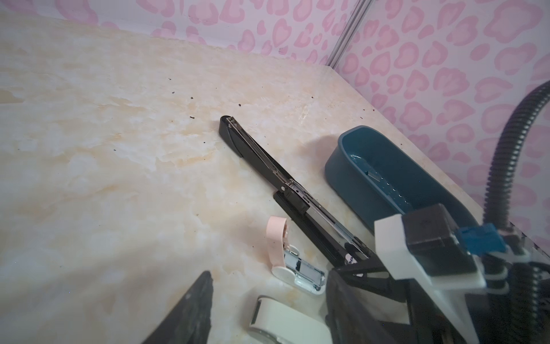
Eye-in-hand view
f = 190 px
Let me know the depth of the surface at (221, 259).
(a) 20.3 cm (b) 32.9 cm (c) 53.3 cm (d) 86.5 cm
(a)
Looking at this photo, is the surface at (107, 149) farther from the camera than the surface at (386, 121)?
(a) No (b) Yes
(a)
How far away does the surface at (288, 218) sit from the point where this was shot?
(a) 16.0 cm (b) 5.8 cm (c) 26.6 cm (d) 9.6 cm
(c)
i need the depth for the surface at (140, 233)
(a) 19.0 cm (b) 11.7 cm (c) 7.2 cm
(a)
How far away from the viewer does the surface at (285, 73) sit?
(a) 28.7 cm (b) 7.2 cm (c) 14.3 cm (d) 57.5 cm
(d)
